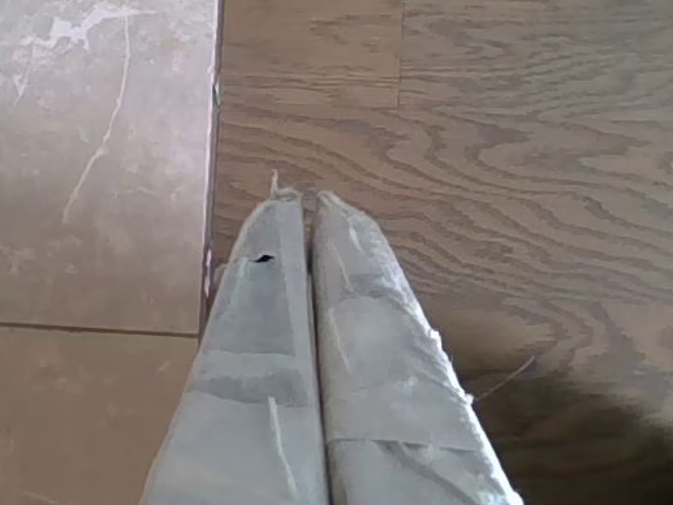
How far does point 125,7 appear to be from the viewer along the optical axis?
58.4 cm

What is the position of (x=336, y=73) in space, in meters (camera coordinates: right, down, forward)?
(0.001, -0.127, 0.599)

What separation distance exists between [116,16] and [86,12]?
0.85 inches

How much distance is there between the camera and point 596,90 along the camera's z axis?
0.62 m

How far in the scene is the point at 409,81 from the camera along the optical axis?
604mm

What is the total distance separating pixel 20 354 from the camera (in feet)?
1.87

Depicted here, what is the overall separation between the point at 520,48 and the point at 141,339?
0.34m

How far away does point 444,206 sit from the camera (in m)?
0.61

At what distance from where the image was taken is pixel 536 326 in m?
0.61

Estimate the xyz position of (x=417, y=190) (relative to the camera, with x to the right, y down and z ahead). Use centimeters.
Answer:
(5.8, -4.3, 60.5)

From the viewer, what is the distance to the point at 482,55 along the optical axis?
60.9 cm

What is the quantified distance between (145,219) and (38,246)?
78 millimetres

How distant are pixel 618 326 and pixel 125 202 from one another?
361 mm

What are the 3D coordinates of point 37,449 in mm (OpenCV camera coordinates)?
(-211, 141, 569)

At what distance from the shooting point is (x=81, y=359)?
574 millimetres

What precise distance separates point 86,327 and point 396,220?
9.14 inches

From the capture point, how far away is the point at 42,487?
569 millimetres

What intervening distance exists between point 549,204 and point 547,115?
0.06m
